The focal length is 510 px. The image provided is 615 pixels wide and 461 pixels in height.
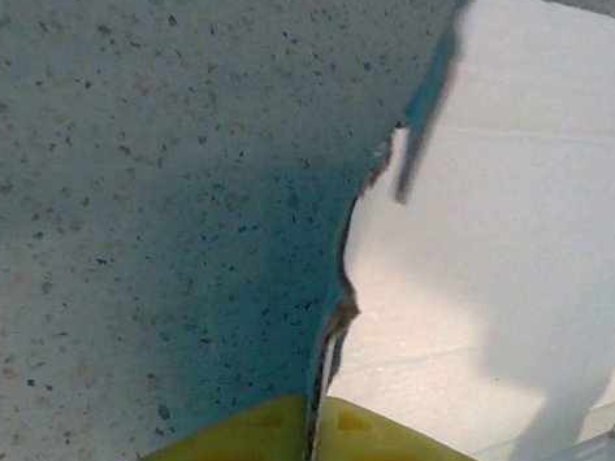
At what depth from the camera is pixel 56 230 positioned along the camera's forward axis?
15.2cm

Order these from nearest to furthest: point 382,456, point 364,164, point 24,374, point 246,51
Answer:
point 382,456, point 24,374, point 246,51, point 364,164

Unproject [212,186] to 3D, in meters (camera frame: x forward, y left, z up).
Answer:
(0.174, 0.033, 0.015)

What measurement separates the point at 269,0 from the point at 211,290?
106mm

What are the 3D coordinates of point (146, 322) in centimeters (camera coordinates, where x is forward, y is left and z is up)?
(16.3, 5.3, -3.0)

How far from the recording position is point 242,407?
177 mm

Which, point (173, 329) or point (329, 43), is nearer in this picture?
point (173, 329)

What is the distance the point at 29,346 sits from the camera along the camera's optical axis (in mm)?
149

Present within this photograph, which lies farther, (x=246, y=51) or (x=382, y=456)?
(x=246, y=51)

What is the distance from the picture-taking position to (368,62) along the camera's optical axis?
0.202 metres

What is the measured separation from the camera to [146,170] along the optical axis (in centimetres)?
16.4

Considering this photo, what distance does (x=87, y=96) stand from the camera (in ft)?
0.514

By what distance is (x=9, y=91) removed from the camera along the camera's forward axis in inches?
5.81

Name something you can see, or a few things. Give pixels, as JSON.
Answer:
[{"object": "paper box", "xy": [536, 255]}]

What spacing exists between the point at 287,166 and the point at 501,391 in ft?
0.425

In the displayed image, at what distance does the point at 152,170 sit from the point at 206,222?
24mm

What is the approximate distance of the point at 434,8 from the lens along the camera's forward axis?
0.217 meters

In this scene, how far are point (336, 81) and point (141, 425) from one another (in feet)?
0.463
